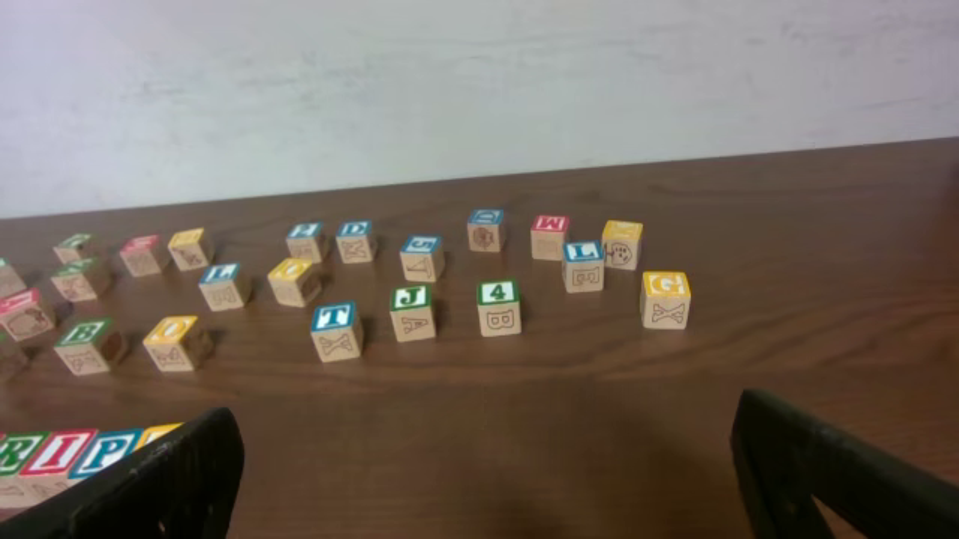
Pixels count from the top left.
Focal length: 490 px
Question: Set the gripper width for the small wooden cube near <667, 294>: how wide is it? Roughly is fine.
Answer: 3 centimeters

